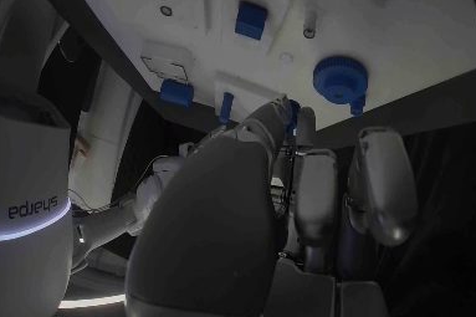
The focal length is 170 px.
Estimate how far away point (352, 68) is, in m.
0.131
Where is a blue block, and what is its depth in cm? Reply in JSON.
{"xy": [250, 18], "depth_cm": 10.8}
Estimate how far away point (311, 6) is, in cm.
10.2
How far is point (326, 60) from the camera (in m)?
0.145
